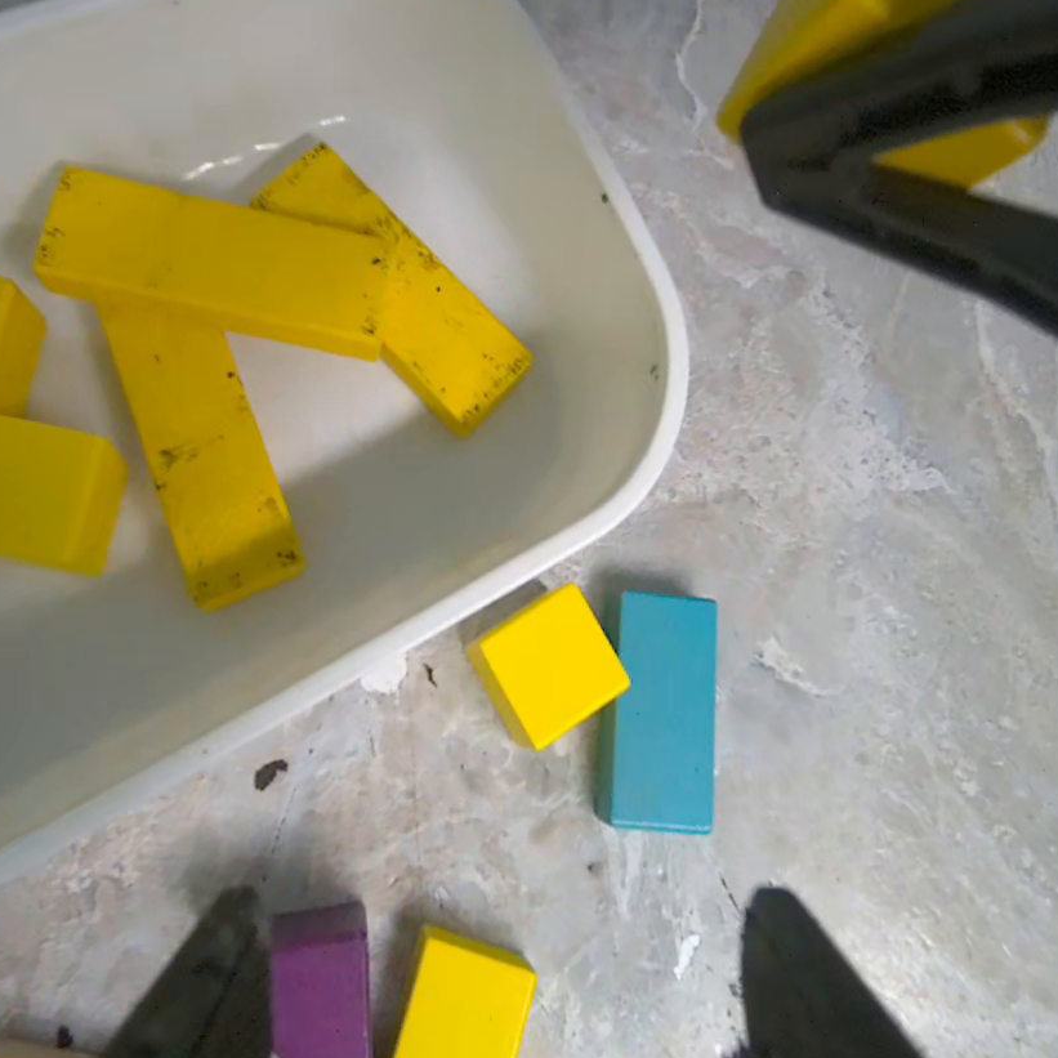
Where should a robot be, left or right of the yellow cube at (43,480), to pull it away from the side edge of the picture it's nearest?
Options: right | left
right
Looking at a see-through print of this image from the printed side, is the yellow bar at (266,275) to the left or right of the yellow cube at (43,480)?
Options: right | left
right
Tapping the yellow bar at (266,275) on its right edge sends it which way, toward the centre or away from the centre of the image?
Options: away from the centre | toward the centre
away from the centre
